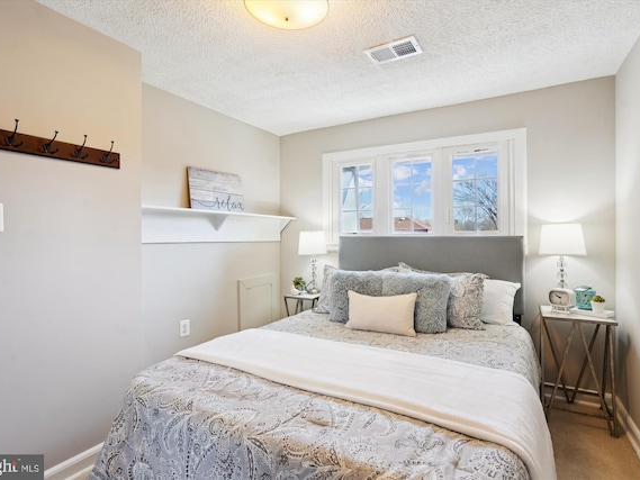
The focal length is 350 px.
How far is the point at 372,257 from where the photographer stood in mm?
3230

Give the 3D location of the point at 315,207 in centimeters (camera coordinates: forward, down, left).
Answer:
(376, -35, 5)

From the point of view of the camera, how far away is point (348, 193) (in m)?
3.61

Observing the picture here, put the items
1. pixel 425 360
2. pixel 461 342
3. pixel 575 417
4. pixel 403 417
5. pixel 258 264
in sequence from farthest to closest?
pixel 258 264 > pixel 575 417 > pixel 461 342 > pixel 425 360 > pixel 403 417

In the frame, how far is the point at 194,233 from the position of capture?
2920 millimetres

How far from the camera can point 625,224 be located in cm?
226

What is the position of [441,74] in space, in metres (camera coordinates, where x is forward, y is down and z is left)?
(2.47, -1.17, -0.86)

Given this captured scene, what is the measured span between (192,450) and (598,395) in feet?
8.42

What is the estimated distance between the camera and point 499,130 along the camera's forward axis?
2847 millimetres

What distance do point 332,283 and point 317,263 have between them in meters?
1.05

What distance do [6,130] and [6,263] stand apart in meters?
0.62

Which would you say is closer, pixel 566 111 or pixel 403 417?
pixel 403 417

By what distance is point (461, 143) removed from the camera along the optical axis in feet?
9.82

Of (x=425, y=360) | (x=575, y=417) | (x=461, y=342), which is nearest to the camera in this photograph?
(x=425, y=360)

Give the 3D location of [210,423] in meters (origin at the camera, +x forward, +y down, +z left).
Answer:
(1.21, 0.63, 0.37)

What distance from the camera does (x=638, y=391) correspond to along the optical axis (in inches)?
80.5

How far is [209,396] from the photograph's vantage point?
136 centimetres

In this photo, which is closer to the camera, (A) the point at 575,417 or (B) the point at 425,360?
(B) the point at 425,360

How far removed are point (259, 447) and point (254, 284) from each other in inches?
97.7

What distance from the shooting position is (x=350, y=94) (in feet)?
9.30

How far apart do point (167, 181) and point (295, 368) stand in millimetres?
1887

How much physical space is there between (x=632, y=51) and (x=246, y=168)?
3022mm
